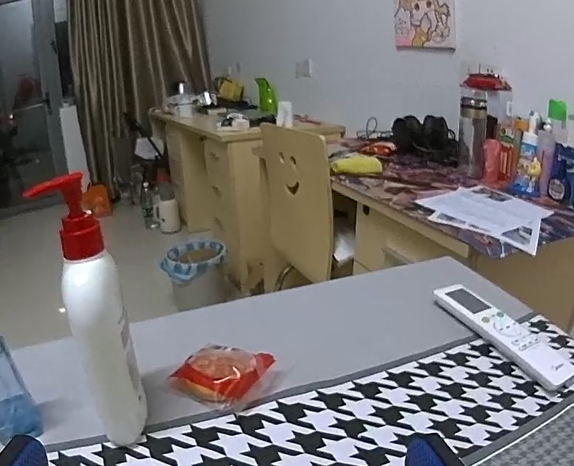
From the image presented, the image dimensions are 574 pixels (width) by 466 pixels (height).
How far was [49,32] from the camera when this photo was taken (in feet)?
9.95

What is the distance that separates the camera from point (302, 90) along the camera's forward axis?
2229 mm

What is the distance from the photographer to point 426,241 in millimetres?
800

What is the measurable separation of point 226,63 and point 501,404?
324.1cm

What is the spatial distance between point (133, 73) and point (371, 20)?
2.37 meters

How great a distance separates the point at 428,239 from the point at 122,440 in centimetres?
66.1

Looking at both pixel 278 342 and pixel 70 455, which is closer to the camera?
pixel 70 455

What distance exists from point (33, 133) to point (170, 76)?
4.190 feet

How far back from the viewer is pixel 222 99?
9.366ft

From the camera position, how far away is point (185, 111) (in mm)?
2555

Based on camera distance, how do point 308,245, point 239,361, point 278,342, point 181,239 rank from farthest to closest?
point 181,239
point 308,245
point 278,342
point 239,361

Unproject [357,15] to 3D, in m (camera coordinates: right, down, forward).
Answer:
(0.321, -0.932, 1.674)

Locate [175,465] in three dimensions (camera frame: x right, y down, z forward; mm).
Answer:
(-77, 164, 269)

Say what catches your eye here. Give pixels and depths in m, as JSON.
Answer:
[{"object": "houndstooth cloth", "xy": [293, 448], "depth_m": 0.290}, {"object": "table", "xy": [335, 314], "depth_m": 0.462}]

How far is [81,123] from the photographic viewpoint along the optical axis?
325.8 cm

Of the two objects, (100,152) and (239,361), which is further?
(100,152)

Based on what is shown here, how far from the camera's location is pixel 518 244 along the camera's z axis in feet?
2.24

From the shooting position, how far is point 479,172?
3.611 ft
